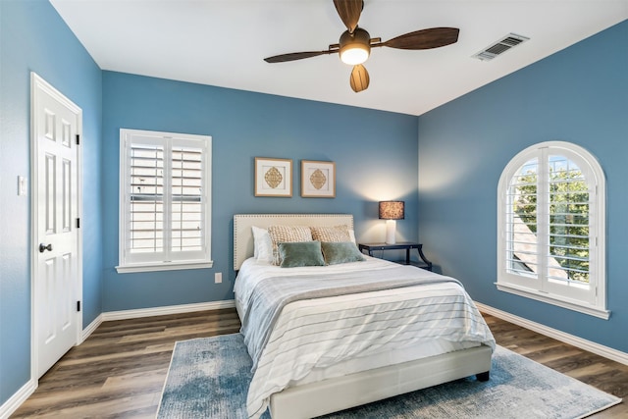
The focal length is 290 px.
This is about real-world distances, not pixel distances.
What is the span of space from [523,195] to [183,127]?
414 centimetres

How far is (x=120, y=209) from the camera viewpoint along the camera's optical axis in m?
3.43

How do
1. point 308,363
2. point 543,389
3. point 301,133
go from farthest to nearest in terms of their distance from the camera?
point 301,133
point 543,389
point 308,363

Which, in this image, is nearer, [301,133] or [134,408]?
[134,408]

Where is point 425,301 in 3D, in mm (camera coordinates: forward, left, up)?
(2057, -784, -650)

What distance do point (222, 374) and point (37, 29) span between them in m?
2.92

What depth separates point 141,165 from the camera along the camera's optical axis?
3494 millimetres

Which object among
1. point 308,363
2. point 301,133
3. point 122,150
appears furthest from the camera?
point 301,133

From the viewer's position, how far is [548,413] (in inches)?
73.3

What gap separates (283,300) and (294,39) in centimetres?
236

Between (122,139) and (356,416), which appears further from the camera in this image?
(122,139)

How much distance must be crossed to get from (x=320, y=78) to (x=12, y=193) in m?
3.02

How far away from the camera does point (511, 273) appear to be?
345 cm

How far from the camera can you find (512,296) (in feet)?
11.2

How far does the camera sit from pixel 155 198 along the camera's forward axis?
3.53 m

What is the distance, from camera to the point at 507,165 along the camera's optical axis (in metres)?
3.47

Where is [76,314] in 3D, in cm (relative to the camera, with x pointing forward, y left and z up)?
(273, 222, -98)

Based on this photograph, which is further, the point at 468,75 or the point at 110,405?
the point at 468,75

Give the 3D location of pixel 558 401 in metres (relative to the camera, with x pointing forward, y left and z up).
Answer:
(1.98, -1.66, -1.30)

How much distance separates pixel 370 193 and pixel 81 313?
3851mm

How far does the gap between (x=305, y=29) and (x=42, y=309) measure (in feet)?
10.2

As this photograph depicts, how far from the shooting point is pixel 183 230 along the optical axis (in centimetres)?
365

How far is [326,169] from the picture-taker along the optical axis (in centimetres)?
434
